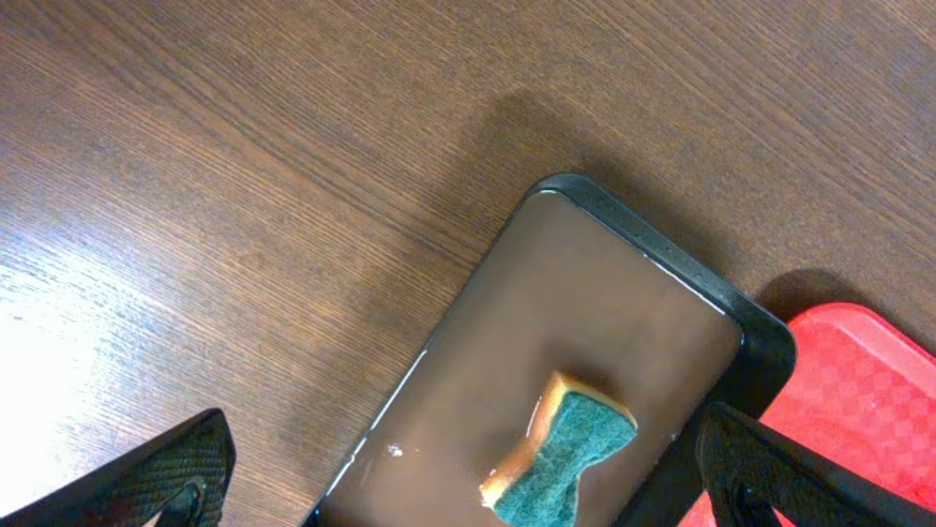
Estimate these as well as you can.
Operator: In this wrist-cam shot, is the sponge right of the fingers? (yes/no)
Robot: yes
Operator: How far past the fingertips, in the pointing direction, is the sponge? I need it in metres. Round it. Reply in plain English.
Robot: Looks like 0.14 meters.
